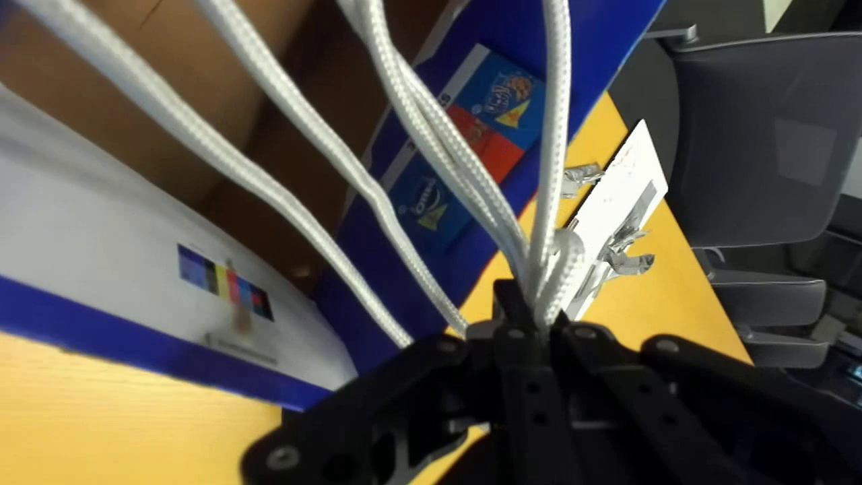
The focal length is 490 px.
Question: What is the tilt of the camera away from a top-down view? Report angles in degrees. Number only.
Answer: 49

